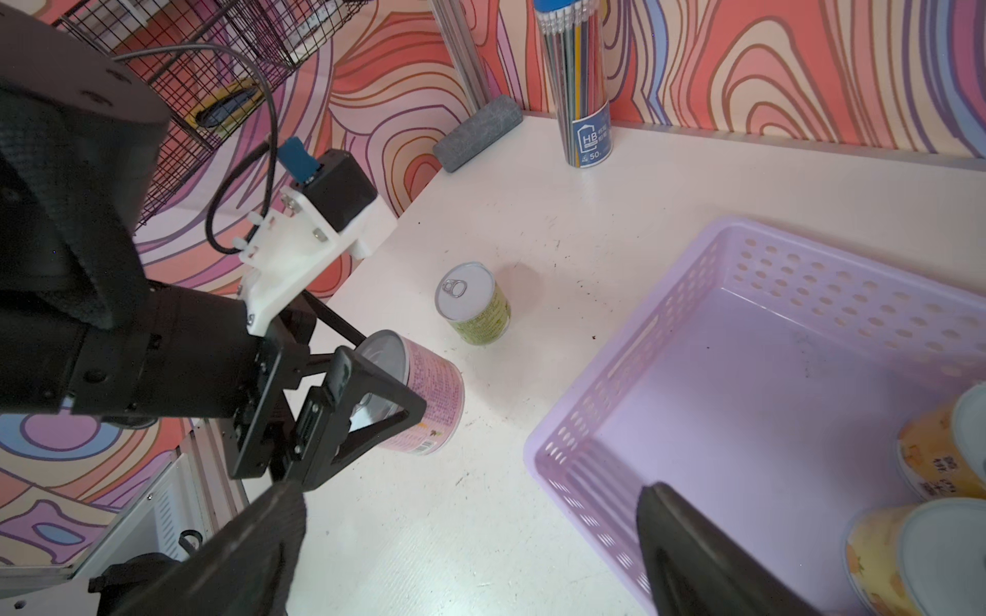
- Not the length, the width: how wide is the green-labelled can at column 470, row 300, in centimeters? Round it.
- Around 7 cm across.
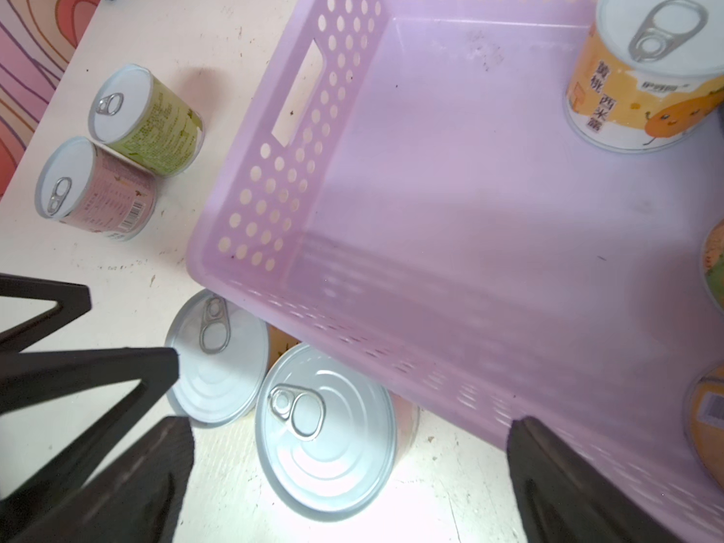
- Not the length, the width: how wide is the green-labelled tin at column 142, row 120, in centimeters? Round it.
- Around 7 cm across.
